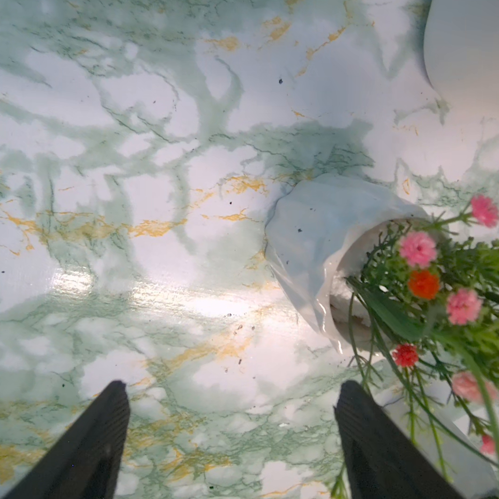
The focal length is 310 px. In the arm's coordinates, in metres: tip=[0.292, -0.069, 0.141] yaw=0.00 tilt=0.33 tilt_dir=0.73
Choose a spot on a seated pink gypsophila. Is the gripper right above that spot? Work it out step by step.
Seated pink gypsophila: at (416, 245)
Spot straight below the gripper: (180, 249)
Offset right in the image ≈ 0.055 m
Offset up in the image ≈ 0.042 m
Image right, in the arm's axes = (cos(yaw), sin(yaw)) = (cos(0.00), sin(0.00)) = (1.000, 0.000)
Image up, in the arm's axes = (-sin(yaw), cos(yaw)) = (0.000, 1.000)
Move = offset right · image right + offset up · image up = 0.055 · (1.000, 0.000) + 0.042 · (0.000, 1.000) = (0.055, 0.042) m
Target = tip + move = (0.292, -0.069) + (0.055, 0.042) = (0.347, -0.027) m
Length of the move = √(0.055² + 0.042²) = 0.069 m
Lined up (within 0.02 m)? 0.069 ≥ 0.02, so no
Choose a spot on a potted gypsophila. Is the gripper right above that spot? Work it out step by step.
Potted gypsophila: at (475, 325)
Spot straight below the gripper: (180, 249)
Offset right in the image ≈ 0.077 m
Offset up in the image ≈ 0.017 m, ignoring height (the point only appears below the landing spot because of the viewpoint)
Image right, in the arm's axes = (cos(yaw), sin(yaw)) = (cos(0.00), sin(0.00)) = (1.000, 0.000)
Image up, in the arm's axes = (-sin(yaw), cos(yaw)) = (0.000, 1.000)
Move = offset right · image right + offset up · image up = 0.077 · (1.000, 0.000) + 0.017 · (0.000, 1.000) = (0.077, 0.017) m
Target = tip + move = (0.292, -0.069) + (0.077, 0.017) = (0.369, -0.052) m
Length of the move = √(0.077² + 0.017²) = 0.079 m
Lined up (within 0.02 m)? 0.079 ≥ 0.02, so no
